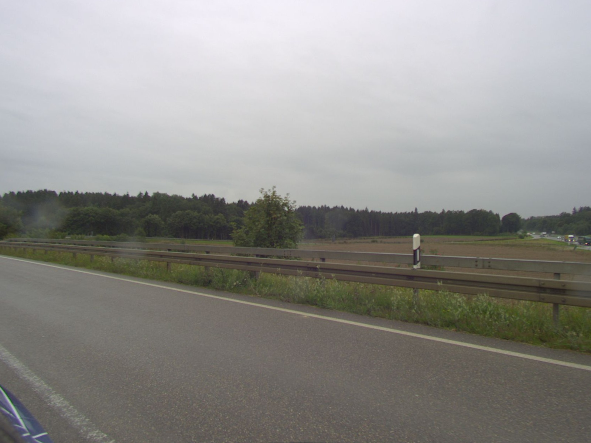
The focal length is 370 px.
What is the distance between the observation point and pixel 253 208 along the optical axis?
633 inches

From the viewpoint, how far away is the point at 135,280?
1058 cm

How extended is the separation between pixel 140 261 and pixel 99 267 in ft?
8.13

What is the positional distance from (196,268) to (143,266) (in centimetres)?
234

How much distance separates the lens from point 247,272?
8.91 meters

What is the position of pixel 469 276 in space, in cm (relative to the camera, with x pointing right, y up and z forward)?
(253, -78, 532)

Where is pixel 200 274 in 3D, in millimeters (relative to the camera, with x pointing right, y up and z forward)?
(-2360, -1262, 9142)

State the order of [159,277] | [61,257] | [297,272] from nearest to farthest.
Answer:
[297,272], [159,277], [61,257]

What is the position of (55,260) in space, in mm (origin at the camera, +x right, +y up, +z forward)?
(-10887, -1711, 16936)

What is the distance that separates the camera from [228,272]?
9431 millimetres

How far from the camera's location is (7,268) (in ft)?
47.5

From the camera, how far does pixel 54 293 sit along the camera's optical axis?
8.65 m

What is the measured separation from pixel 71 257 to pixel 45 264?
116cm

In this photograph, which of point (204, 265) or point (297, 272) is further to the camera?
point (204, 265)

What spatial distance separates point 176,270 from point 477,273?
8.30 m

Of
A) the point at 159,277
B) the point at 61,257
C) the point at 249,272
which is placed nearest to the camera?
the point at 249,272

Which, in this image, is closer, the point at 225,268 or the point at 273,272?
the point at 273,272

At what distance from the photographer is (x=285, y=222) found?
52.0 feet

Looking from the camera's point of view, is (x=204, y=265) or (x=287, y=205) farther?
(x=287, y=205)

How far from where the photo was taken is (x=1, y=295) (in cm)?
832

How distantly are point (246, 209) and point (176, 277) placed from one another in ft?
21.6

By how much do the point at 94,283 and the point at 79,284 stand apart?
0.35m

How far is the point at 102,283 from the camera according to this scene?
9972mm
